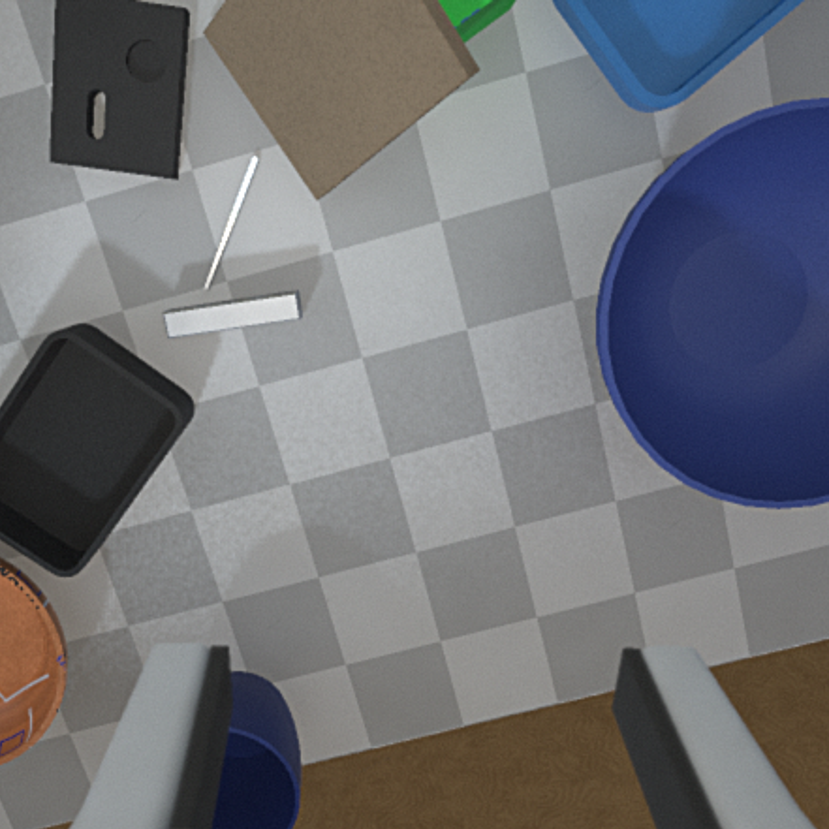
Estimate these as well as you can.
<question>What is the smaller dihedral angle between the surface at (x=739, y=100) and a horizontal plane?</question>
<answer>0°.</answer>
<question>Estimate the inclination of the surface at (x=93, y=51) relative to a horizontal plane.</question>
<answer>0°.</answer>
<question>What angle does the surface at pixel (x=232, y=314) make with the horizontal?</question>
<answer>1°.</answer>
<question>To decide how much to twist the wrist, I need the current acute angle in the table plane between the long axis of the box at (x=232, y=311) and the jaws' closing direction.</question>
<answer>9°.</answer>
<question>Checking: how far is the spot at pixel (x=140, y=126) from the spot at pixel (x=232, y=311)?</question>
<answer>0.083 m.</answer>
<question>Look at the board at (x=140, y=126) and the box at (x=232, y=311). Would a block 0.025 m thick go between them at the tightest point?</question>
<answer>Yes.</answer>
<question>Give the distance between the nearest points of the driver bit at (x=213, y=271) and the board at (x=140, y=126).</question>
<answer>0.026 m.</answer>
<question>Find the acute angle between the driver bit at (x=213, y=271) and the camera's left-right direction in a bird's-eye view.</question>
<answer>66°.</answer>
